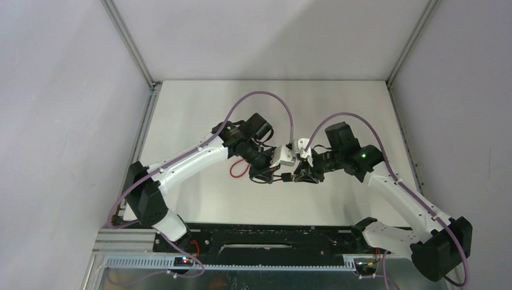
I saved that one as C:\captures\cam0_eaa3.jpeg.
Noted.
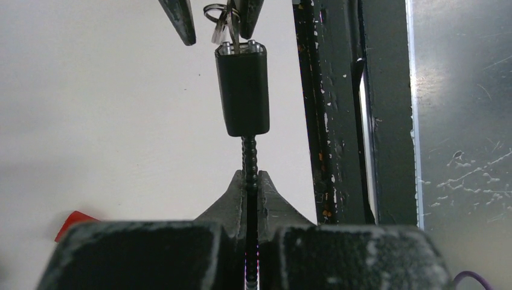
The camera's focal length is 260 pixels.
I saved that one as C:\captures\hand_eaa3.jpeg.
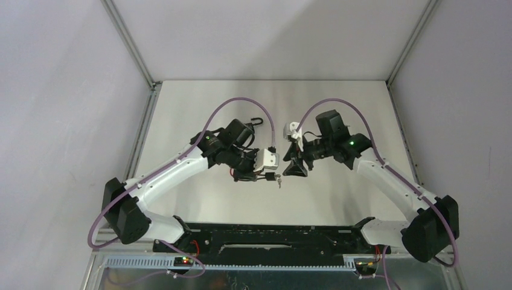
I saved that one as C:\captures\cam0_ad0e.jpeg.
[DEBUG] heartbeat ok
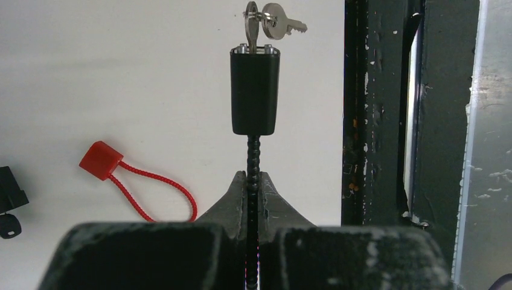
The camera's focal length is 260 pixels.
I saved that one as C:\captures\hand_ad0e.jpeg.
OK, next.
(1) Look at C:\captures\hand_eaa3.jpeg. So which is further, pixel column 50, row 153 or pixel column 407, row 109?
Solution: Comparing pixel column 50, row 153 with pixel column 407, row 109, the object at greater depth is pixel column 407, row 109.
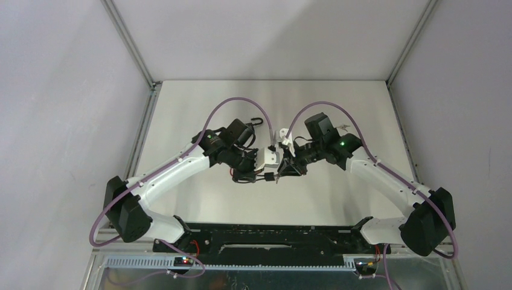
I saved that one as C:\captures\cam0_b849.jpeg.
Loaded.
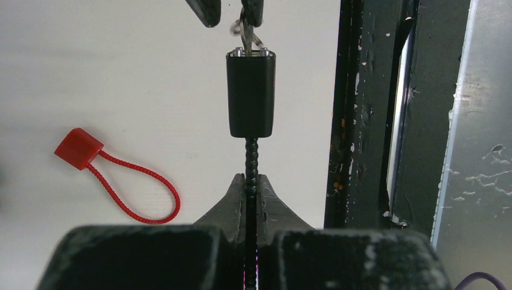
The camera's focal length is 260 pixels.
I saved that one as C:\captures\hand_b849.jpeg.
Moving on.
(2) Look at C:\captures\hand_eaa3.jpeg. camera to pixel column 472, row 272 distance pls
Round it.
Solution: Pixel column 472, row 272 has a depth from the camera of 40 centimeters.
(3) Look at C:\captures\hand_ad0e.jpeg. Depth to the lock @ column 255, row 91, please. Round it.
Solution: The camera is separated from the lock @ column 255, row 91 by 10 centimeters.
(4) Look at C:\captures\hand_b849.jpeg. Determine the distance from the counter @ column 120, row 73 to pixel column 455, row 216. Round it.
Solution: Measured in 3D, the distance from the counter @ column 120, row 73 to pixel column 455, row 216 is 44 centimeters.
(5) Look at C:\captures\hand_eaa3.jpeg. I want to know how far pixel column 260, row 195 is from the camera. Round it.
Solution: The estimated depth of pixel column 260, row 195 from the camera is 11 centimeters.
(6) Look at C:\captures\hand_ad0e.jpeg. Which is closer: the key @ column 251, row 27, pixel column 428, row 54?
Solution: Of the key @ column 251, row 27 and pixel column 428, row 54, the shallower in depth is the key @ column 251, row 27.
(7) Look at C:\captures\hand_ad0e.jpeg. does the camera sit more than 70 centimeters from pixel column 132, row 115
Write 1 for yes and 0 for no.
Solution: 0
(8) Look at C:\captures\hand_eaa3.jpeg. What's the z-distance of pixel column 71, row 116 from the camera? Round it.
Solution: Looking through the camera, pixel column 71, row 116 is about 27 centimeters away.
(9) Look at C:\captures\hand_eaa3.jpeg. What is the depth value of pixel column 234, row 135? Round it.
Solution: Pixel column 234, row 135 lies at roughly 10 centimeters from the camera.
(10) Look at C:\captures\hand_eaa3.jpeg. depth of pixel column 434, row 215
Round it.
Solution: The distance from the camera to pixel column 434, row 215 is 37 centimeters.
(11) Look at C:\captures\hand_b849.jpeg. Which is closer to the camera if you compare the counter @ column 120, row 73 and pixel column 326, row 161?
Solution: For the counter @ column 120, row 73 versus pixel column 326, row 161, closer to the camera is the counter @ column 120, row 73.
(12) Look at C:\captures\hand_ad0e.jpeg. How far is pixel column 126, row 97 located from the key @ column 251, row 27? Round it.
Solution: The 3D distance between pixel column 126, row 97 and the key @ column 251, row 27 comes to 24 centimeters.
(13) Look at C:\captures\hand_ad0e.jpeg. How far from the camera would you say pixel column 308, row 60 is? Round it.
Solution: The distance from the camera to pixel column 308, row 60 is 28 centimeters.
